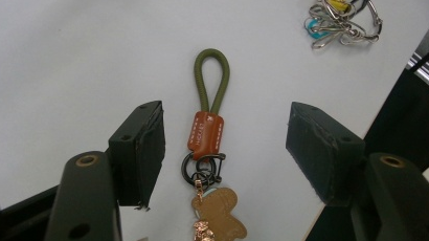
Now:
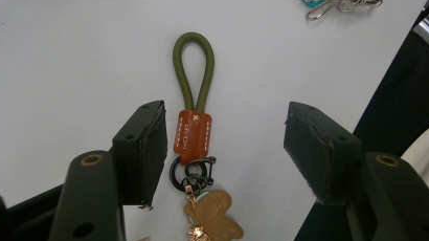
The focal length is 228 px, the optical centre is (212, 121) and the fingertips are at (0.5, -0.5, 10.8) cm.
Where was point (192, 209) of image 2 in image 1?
[199, 202]
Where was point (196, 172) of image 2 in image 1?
[206, 167]
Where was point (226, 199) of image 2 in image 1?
[232, 198]
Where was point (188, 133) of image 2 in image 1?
[202, 131]
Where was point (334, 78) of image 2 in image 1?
[337, 99]
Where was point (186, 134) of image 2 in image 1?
[200, 132]
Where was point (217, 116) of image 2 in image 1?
[229, 121]
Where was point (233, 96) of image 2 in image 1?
[245, 105]
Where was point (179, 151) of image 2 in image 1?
[192, 147]
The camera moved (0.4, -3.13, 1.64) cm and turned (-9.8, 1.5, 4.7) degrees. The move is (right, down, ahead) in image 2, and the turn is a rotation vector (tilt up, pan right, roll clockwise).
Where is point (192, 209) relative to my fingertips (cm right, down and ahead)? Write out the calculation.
Match in image 1: (199, 202)
Lens distortion: small
With the camera's turn undone = (199, 202) rotated by (9.8, -1.5, -4.7) degrees = (199, 161)
Parallax in y = 161 - 209 = -48 px
Pixels from centre = 161 - 121 = 40 px
Depth = (focal length * move down - pixels from centre * move ahead) / parallax = (228 * (-3.13) - 40 * 1.64) / (-48) = (-713.64 - 65.6) / (-48) = -779.24 / (-48) = 16.2 cm
Right of the camera = (x - centre x) * depth / focal length = (192 - 212) * 16.2 / 228 = -1.4 cm
Down from the camera = (y - centre y) * depth / focal length = (209 - 121) * 16.2 / 228 = 6.3 cm
Offset = (right, down, depth) - fingertips = (-1.4, 6.3, 16.2) - (0.5, -0.5, 10.8) = (-1.9, 6.8, 5.4) cm
Would the fingertips close on that exact spot? no
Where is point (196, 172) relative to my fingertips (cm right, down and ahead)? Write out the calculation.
Match in image 1: (206, 167)
Lens distortion: small
With the camera's turn undone = (206, 167) rotated by (9.8, -1.5, -4.7) degrees = (202, 128)
Parallax in y = 128 - 172 = -44 px
Pixels from centre = 128 - 121 = 7 px
Depth = (focal length * move down - pixels from centre * move ahead) / parallax = (228 * (-3.13) - 7 * 1.64) / (-44) = (-713.64 - 11.48) / (-44) = -725.12 / (-44) = 16.5 cm
Right of the camera = (x - centre x) * depth / focal length = (196 - 212) * 16.5 / 228 = -1.2 cm
Down from the camera = (y - centre y) * depth / focal length = (172 - 121) * 16.5 / 228 = 3.7 cm
Offset = (right, down, depth) - fingertips = (-1.2, 3.7, 16.5) - (0.5, -0.5, 10.8) = (-1.7, 4.2, 5.7) cm
Would the fingertips close on that exact spot? no
